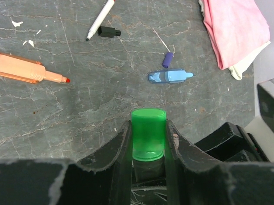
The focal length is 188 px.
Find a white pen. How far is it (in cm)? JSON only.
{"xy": [100, 18], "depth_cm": 27.6}
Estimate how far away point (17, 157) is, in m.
0.212
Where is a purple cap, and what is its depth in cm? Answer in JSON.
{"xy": [167, 60], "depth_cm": 35.4}
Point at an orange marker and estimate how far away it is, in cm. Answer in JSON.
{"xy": [17, 69], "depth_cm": 20.7}
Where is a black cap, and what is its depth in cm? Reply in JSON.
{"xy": [109, 31], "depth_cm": 27.9}
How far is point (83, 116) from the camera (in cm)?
26.0
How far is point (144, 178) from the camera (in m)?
0.163
